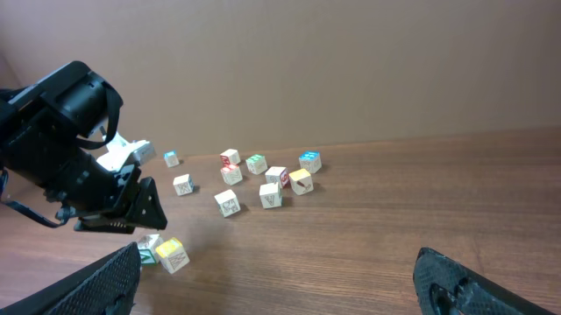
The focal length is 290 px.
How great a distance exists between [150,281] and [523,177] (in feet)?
1.718

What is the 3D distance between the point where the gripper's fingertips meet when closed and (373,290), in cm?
23.7

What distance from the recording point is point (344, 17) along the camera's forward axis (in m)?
0.510

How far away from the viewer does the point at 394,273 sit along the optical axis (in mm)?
298

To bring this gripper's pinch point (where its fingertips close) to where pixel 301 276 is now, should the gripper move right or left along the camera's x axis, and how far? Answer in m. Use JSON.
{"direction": "right", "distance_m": 0.027}

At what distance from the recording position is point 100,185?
12.24 inches

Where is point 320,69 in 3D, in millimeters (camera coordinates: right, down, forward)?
(85, -174, 567)

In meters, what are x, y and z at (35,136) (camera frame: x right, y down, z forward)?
(-0.226, -0.019, 0.263)

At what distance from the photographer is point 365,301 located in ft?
0.910

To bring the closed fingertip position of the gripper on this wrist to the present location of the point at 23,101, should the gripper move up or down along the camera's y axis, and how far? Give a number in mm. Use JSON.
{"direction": "up", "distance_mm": 85}

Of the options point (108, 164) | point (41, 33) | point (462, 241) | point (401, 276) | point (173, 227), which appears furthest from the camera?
point (41, 33)

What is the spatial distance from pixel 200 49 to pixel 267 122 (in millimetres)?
219

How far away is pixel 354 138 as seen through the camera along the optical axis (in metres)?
0.614

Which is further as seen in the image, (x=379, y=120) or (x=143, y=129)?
(x=143, y=129)

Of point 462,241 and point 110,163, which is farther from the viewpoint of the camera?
point 110,163

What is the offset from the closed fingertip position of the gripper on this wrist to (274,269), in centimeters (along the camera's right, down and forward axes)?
(-0.3, 10.0, 24.7)

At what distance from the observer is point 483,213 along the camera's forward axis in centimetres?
34.5

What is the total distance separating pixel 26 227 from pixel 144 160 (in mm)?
424

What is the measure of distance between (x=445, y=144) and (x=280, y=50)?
1.185 feet

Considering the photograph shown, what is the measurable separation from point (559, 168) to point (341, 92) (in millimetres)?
352

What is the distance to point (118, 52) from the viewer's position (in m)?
0.692

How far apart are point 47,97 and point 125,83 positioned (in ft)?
1.685

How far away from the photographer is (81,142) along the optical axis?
0.304 m

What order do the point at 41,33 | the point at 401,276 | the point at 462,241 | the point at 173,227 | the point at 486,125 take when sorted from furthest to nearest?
the point at 41,33 > the point at 486,125 > the point at 173,227 > the point at 462,241 > the point at 401,276

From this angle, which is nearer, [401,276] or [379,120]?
[401,276]

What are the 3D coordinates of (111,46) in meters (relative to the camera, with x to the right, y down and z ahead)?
(-0.406, -0.270, 0.690)

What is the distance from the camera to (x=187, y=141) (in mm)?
761
